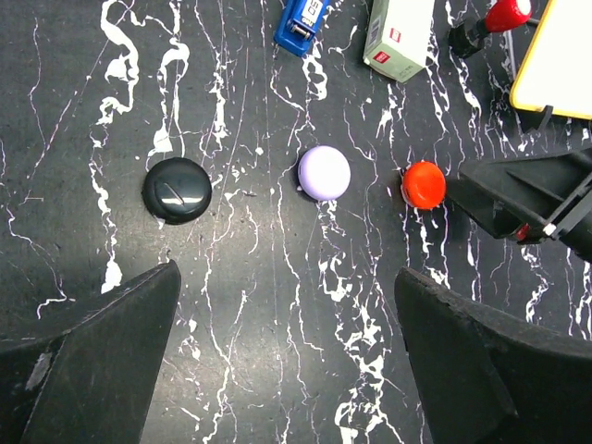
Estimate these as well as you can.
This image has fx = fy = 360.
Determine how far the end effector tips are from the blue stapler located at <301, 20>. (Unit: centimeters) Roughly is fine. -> 25 centimeters.
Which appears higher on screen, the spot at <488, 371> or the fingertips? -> The fingertips.
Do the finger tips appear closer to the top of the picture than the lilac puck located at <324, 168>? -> No.
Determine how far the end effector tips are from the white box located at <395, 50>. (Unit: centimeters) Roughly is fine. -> 28 centimeters.
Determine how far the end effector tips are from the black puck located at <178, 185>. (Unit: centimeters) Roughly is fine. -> 15 centimeters.
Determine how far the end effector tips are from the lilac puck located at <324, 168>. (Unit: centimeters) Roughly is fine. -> 18 centimeters.
